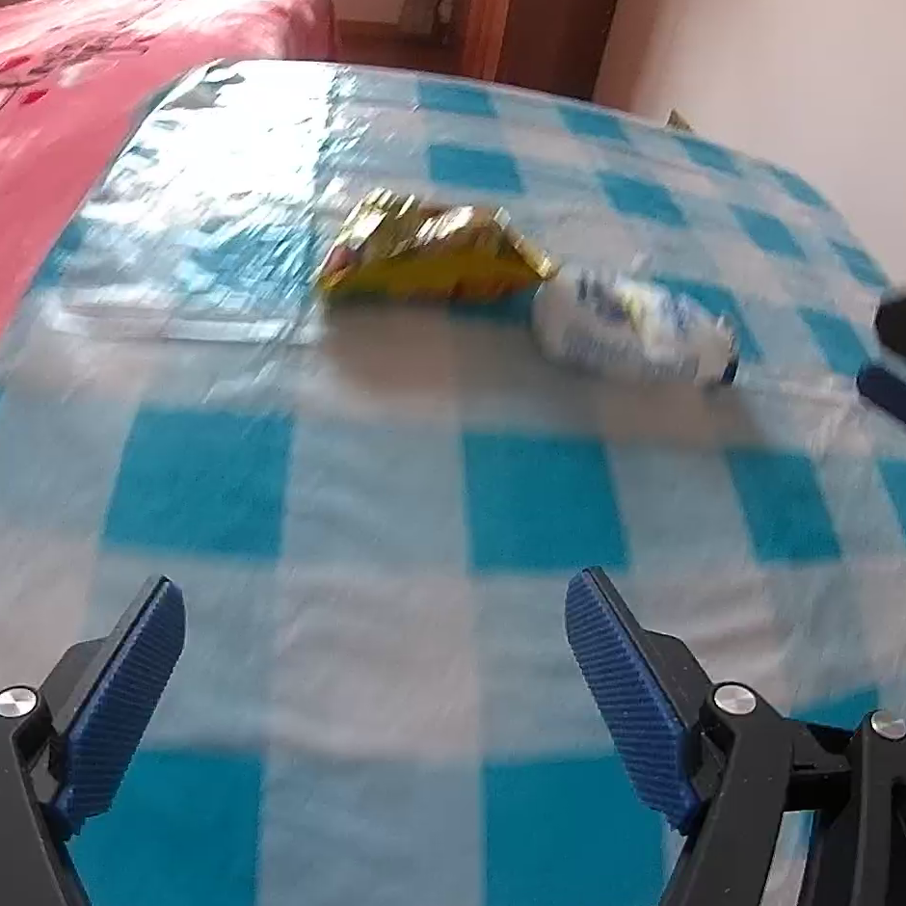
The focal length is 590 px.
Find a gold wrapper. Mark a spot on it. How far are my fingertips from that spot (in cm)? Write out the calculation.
Where the fingertips would meet: pixel (372, 579), depth: about 13.1 cm
Gold wrapper: pixel (401, 246), depth: about 22.9 cm
Ahead = object depth - fingertip depth = 22.9 - 13.1 = 9.8 cm
Right of the fingertips: about 1.1 cm
Down from the fingertips: about -10.6 cm
Straight-line distance = sqrt(ahead^2 + right^2 + down^2) = sqrt(9.8^2 + 1.1^2 + (-10.6)^2) = 14.5 cm
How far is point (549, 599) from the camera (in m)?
0.171
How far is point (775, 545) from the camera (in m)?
0.188
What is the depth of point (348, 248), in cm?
22.7
